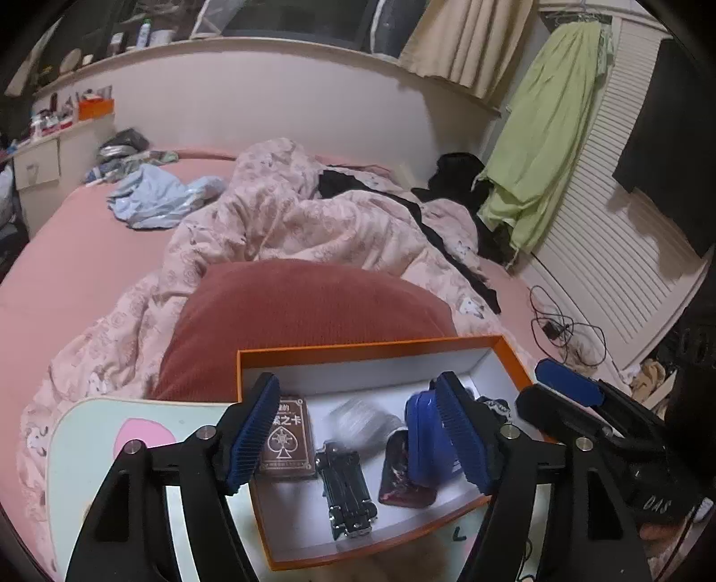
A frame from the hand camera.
The depth of the brown card deck located at (287,437) is sixteen centimetres.
From the lens, the pink quilt located at (291,215) is about forty-two centimetres away.
The distance between the lens and the orange box located at (372,347) is nineteen centimetres.
Measured from the camera, the surface at (195,246) is thirty-seven centimetres away.
The camera's distance to the red cushion located at (304,314) comes out to twenty-three centimetres.
The distance from the camera to the surface at (398,164) exceeds that to the dark card located at (398,470) by ninety-eight centimetres.
